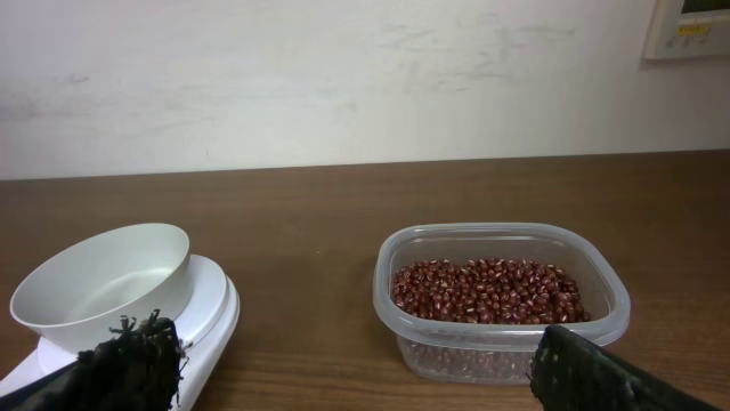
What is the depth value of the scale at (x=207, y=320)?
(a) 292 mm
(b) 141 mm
(a)
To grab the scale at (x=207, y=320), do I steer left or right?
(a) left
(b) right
(a)
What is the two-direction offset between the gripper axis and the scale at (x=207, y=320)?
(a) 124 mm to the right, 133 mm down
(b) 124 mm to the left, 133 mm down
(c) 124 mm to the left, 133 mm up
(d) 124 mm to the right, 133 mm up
(b)
